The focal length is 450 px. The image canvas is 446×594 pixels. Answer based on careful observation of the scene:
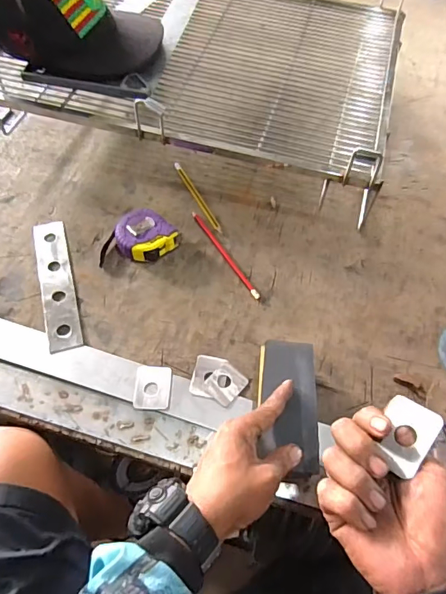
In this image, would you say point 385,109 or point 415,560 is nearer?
point 415,560

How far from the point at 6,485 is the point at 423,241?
0.591m

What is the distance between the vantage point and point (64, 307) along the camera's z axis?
0.556 metres

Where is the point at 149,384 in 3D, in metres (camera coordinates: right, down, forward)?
(-0.082, 0.099, 0.502)

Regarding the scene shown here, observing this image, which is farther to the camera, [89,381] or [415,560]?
[89,381]

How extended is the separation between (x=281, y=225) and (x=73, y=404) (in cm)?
36.5

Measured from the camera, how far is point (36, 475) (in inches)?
17.14

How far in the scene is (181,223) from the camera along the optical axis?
636mm

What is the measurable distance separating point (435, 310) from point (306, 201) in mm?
236

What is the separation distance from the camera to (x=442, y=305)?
57.8cm

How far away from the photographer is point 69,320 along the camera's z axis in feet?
1.793

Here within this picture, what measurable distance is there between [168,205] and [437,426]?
0.468m

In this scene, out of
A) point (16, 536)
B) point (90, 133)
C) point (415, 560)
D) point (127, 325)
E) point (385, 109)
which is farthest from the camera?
point (90, 133)

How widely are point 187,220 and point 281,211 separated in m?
0.139

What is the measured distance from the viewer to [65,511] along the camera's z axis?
0.449 meters

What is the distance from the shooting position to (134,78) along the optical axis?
62.6 centimetres

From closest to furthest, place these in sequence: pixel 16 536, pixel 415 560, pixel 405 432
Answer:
pixel 415 560 → pixel 405 432 → pixel 16 536

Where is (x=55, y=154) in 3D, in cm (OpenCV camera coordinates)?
(-26.1, -22.3, 70.8)

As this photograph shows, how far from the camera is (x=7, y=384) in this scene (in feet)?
1.656

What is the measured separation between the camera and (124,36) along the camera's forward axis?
0.637 meters

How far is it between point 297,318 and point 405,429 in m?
0.243

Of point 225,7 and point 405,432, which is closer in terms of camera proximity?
point 405,432

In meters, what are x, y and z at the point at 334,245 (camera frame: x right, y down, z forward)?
(0.157, -0.073, 0.626)
